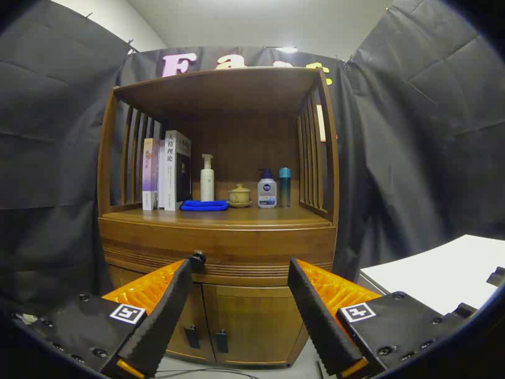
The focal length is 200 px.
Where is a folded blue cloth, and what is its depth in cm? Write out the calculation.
Location: (204, 206)
Endpoints: (180, 206), (227, 205)
Span in the image = sqrt((227 - 180)^2 + (206 - 205)^2) = 47 px
Real span ≈ 14.3 cm
Distance = focal length * real span / span in the image = 200 * 14.3 / 47 = 60.9 cm
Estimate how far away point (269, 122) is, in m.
0.751
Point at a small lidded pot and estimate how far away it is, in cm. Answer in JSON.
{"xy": [239, 196], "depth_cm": 66.0}
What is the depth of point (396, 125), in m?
0.875
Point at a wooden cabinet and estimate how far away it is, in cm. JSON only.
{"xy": [219, 242], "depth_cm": 39.2}
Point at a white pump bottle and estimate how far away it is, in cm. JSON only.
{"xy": [207, 180], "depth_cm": 65.7}
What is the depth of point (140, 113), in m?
0.602
